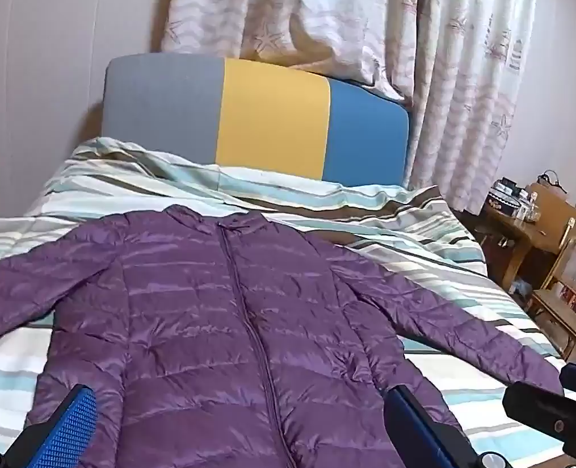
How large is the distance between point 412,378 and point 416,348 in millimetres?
109

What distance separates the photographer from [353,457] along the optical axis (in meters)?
0.235

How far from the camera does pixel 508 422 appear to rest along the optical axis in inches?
14.27

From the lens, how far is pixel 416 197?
47.65 inches

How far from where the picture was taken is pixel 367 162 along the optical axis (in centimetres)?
127.9

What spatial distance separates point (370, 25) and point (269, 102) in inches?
21.53

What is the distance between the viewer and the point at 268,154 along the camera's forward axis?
1.137m

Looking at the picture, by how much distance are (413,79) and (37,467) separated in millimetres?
1520

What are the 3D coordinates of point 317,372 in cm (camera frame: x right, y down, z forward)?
(3.2, 13.9, 33.6)

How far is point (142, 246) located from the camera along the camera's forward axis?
47.7 centimetres

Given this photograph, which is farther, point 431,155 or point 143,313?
point 431,155

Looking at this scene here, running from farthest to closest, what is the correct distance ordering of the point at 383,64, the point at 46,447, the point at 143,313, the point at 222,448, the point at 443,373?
the point at 383,64 → the point at 443,373 → the point at 143,313 → the point at 222,448 → the point at 46,447

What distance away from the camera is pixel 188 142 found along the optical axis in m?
1.046

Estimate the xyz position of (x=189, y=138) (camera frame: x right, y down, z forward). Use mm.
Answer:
(-298, -306, 1045)

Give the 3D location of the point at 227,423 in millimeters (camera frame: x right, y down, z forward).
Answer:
(-46, 151, 247)

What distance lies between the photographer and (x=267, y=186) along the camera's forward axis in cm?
110.5

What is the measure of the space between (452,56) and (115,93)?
127.5cm

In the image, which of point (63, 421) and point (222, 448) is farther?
point (222, 448)

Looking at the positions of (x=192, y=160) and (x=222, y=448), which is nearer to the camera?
(x=222, y=448)

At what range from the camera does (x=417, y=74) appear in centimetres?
126.3

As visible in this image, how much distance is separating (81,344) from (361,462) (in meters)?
0.286

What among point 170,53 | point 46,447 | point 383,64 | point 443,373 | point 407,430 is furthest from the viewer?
point 383,64

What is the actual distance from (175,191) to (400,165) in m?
0.902
